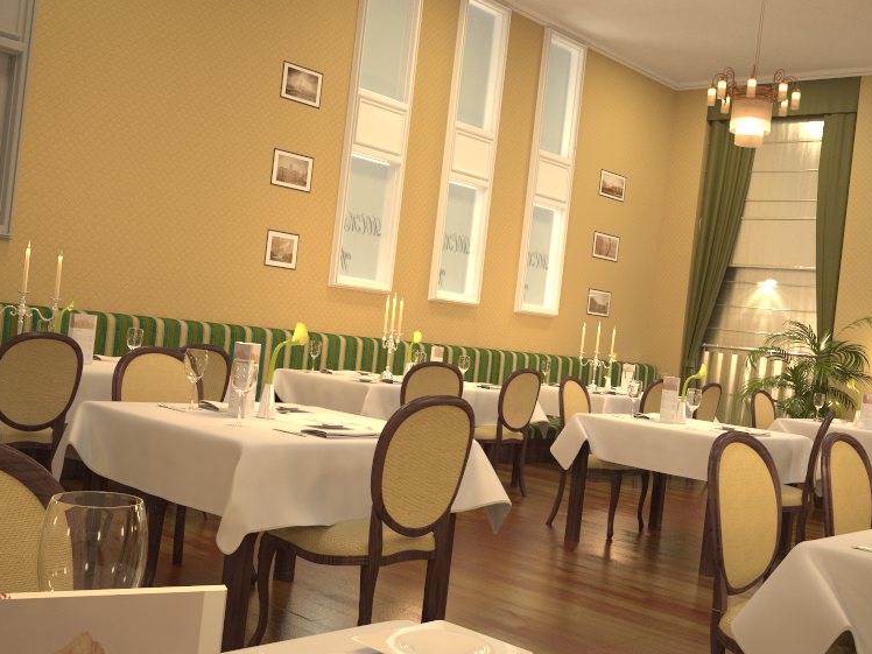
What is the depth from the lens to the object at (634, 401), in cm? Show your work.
Edge pixels: (631, 380), (631, 419)
True size across the line of sight ≈ 23.6 cm
Size in the image = 419 − 380 = 39 px
Focal length ≈ 1030 px
Distance = focal length × true size / size in the image = 1030 × 23.6 / 39 = 623.3 cm
